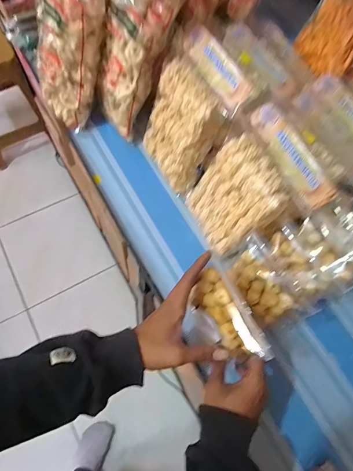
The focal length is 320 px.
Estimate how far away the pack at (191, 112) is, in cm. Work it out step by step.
Edge pixels: (179, 29), (185, 195)
Real span: about 31.2 cm
Span in pixels = sqrt((185 - 179)^2 + (195 - 29)^2) = 166 px
Distance from the camera = focal length * real span / span in pixels = 320 * 31.2 / 166 = 60.1 cm
